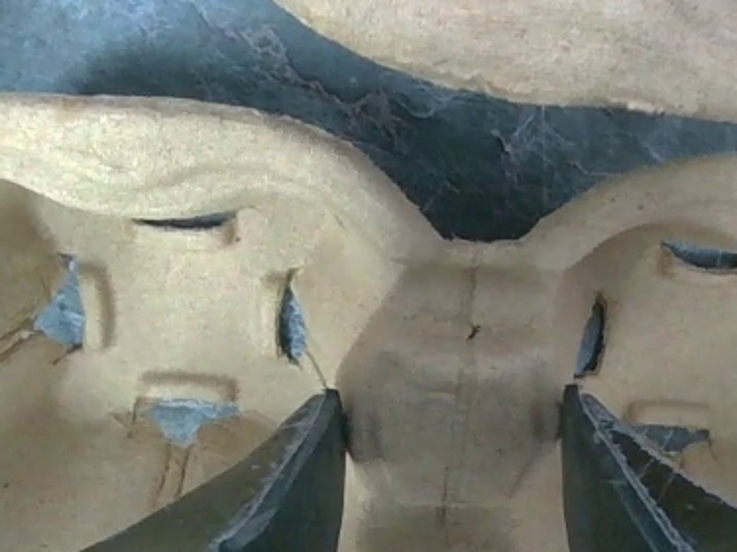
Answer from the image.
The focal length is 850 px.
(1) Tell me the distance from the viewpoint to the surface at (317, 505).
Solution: It's roughly 0.112 metres from the lens.
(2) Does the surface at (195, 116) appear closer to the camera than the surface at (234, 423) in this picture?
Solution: yep
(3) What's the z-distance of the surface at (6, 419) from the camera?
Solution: The camera is 0.164 metres from the surface at (6, 419).
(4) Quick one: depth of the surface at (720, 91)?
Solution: 0.090 metres, roughly.
